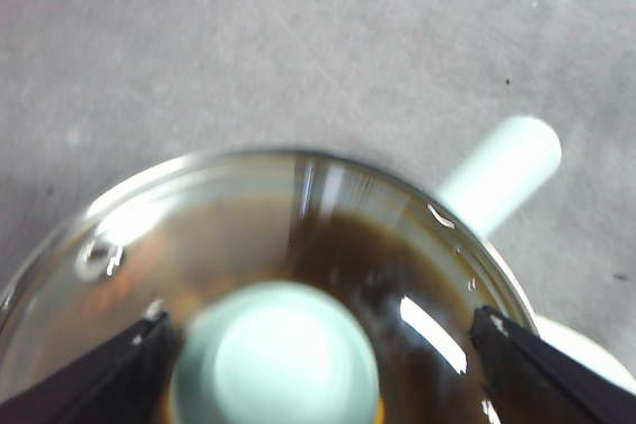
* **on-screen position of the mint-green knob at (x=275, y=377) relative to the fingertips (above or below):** below
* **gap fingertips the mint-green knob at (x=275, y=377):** 1.9 cm
